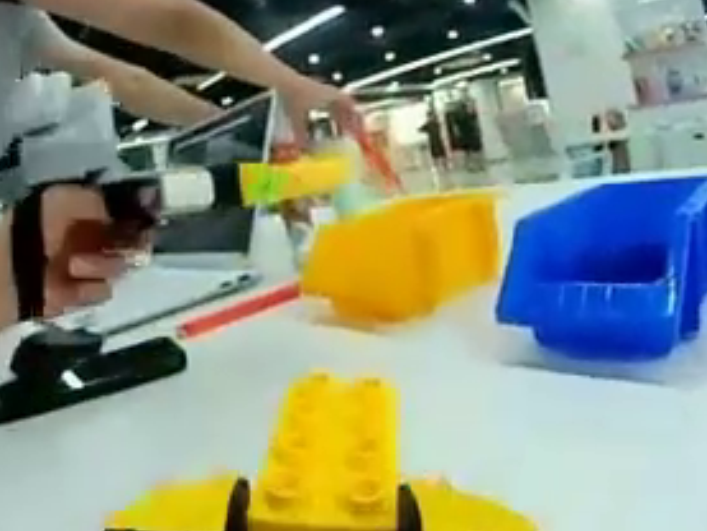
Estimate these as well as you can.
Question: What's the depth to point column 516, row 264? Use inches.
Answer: It's roughly 12.5 inches from the lens.

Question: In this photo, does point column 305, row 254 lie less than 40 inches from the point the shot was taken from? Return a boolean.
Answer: true

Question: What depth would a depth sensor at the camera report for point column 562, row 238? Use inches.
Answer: The camera is 13.8 inches from point column 562, row 238.

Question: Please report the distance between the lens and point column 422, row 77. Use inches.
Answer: 197.2 inches.

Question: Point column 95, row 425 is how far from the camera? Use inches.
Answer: Point column 95, row 425 sits about 12.7 inches away.

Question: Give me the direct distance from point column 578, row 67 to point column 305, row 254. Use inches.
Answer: approx 178.5 inches

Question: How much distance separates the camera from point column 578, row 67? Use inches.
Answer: 170.8 inches from the camera.

